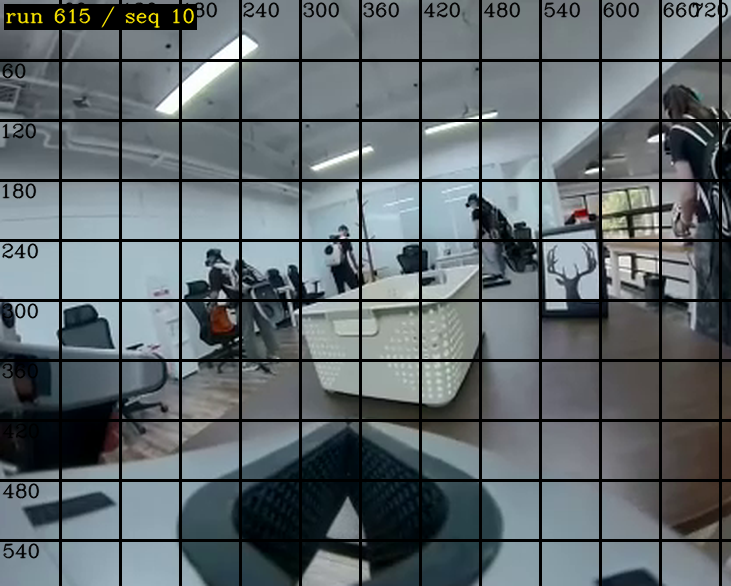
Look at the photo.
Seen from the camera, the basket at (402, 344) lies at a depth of 1 ft.
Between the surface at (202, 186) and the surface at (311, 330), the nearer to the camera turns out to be the surface at (311, 330).
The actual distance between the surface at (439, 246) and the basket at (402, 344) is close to 15 ft.
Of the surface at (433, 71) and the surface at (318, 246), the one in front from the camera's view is the surface at (433, 71).
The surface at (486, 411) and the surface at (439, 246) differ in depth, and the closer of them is the surface at (486, 411).
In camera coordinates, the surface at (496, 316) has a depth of 2 ft.
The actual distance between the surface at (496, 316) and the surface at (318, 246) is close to 18 ft.
